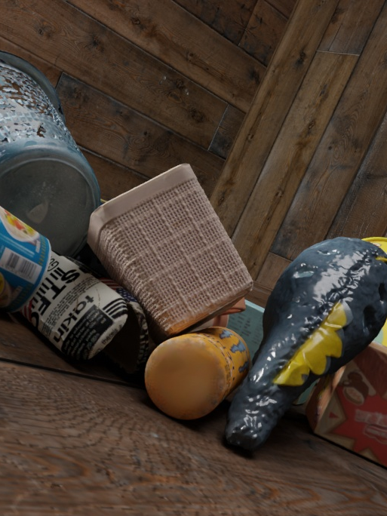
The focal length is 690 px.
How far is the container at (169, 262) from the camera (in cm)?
55.5
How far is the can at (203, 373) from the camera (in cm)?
54.2
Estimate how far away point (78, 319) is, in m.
0.538
